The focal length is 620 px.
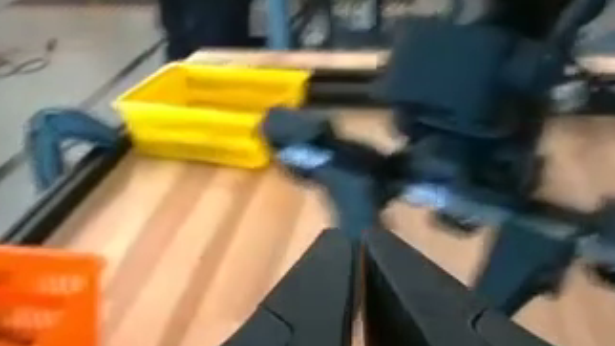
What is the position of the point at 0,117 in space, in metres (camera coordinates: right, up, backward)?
(-1.471, 0.267, -2.939)

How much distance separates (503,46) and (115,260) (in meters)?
0.327

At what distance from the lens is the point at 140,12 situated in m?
4.591

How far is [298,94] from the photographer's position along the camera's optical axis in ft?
1.926

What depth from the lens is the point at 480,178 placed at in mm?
248

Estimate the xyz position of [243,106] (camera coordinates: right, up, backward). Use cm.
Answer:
(-6.5, 6.8, -62.7)

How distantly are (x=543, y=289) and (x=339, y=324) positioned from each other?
19.4 centimetres

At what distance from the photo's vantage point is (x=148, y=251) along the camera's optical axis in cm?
44.8

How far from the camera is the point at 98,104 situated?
304.6 centimetres

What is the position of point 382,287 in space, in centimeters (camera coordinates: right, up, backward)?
(1.0, -1.6, -8.5)

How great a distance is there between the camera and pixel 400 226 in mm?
461

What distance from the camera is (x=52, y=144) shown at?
581mm

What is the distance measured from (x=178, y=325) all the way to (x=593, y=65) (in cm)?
54.8

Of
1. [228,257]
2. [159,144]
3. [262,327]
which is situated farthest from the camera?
[159,144]

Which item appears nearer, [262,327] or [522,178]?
[262,327]

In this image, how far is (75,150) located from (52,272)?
248 mm

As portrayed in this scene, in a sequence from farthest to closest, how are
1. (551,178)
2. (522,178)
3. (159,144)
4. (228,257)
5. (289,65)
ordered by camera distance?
(289,65) → (159,144) → (551,178) → (228,257) → (522,178)

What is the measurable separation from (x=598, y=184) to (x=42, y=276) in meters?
0.416

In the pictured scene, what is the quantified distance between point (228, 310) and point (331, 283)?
32.2 centimetres

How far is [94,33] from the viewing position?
410.4 centimetres

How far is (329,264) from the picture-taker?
8.8 centimetres

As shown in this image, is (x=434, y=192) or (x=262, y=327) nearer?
(x=262, y=327)
